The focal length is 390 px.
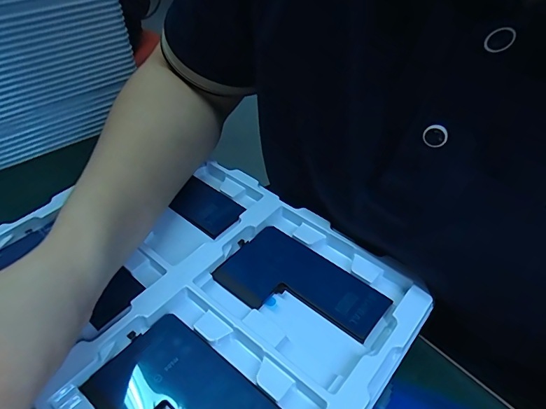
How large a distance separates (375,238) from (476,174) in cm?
8.8

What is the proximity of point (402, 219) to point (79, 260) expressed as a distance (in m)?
0.18

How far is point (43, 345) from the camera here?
186 mm

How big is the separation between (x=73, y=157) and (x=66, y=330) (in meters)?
0.27

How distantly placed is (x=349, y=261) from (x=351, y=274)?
1.8 centimetres

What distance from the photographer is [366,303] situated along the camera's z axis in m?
0.26

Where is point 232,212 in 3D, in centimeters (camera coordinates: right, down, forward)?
(-3.3, 0.7, 32.1)

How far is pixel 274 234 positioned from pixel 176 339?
0.11 metres

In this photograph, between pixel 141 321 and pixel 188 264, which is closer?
pixel 141 321

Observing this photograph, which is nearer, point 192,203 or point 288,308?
point 288,308

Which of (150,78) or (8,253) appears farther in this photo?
(150,78)

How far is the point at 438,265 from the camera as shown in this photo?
24.1cm

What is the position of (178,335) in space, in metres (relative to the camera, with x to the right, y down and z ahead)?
(-0.059, 0.081, 0.246)

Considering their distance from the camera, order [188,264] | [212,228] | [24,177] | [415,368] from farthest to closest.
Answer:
[24,177] > [212,228] > [188,264] > [415,368]

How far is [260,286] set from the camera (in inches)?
10.86

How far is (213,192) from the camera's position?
1.099 ft

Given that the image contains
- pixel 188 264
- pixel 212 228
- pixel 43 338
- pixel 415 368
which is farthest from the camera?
pixel 212 228

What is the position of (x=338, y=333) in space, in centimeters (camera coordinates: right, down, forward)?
(4.2, 8.3, 25.5)

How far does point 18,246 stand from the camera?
0.30 metres

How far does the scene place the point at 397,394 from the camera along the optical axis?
0.23 m

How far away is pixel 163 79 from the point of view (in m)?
0.33

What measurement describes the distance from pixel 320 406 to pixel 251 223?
0.14 metres

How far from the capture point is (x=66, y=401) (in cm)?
21.8
